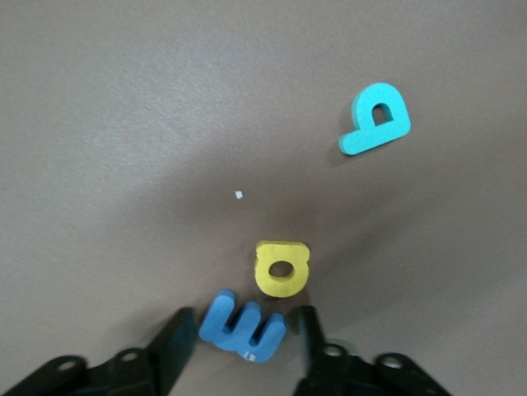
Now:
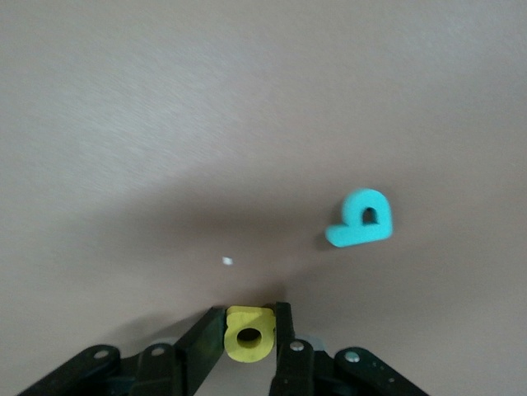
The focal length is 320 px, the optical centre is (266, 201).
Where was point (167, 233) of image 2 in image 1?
[172, 179]
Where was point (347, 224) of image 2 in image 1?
[358, 128]
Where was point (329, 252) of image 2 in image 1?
[347, 164]
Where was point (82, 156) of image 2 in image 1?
[69, 120]
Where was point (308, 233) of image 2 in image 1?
[318, 149]
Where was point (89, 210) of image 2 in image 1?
[90, 173]
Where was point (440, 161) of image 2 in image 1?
[454, 33]
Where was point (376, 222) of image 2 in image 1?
[390, 118]
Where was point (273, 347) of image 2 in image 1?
[309, 275]
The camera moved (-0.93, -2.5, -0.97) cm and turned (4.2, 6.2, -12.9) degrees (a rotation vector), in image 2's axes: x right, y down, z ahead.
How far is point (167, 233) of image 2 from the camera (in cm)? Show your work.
In image 1: (172, 179)
Lens distortion: small
Corrected for the turn = (172, 179) rotated by (-4.2, -6.2, 12.9) degrees = (139, 177)
Parallax in y = 177 − 233 = -56 px
Pixels from centre = 177 − 201 = -24 px
Depth = (focal length × move down − pixels from centre × move ahead) / parallax = (320 × (-2.5) − (-24) × (-0.97)) / (-56) = (-800 − 23.28) / (-56) = -823.28 / (-56) = 14.7 cm
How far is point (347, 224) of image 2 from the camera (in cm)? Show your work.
In image 1: (358, 128)
Lens distortion: small
Corrected for the turn = (358, 128) rotated by (-4.2, -6.2, 12.9) degrees = (332, 171)
Parallax in y = 171 − 224 = -53 px
Pixels from centre = 171 − 201 = -30 px
Depth = (focal length × move down − pixels from centre × move ahead) / parallax = (320 × (-2.5) − (-30) × (-0.97)) / (-53) = (-800 − 29.1) / (-53) = -829.1 / (-53) = 15.6 cm
